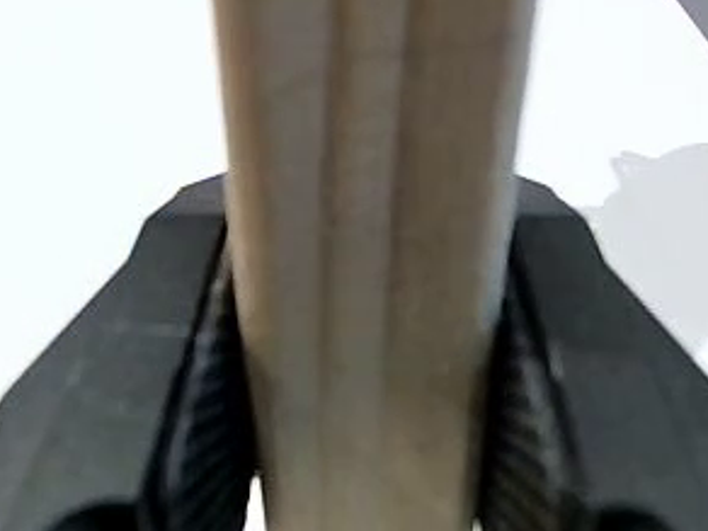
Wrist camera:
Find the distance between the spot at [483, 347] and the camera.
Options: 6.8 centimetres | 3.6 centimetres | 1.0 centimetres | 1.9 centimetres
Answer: 6.8 centimetres
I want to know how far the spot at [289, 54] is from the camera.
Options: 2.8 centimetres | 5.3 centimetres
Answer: 5.3 centimetres
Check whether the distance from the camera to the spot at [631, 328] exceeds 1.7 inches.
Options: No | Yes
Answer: Yes
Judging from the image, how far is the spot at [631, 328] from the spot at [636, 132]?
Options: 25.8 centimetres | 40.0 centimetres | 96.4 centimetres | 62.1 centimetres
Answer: 40.0 centimetres
